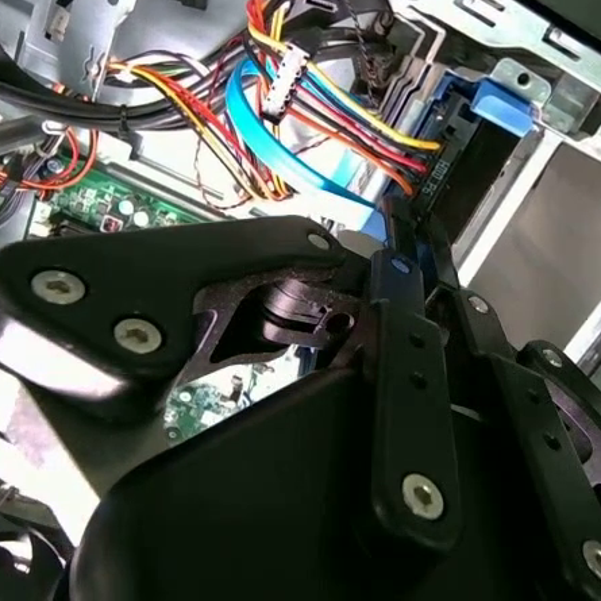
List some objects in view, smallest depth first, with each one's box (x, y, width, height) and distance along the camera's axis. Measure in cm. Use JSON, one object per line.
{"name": "white power connector", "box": [262, 43, 49, 80], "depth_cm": 13.7}
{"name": "blue ribbon cable", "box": [226, 58, 148, 155], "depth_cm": 15.1}
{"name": "green circuit board", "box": [49, 170, 154, 64], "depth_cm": 29.7}
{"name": "green circuit board", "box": [165, 351, 135, 93], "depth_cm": 35.8}

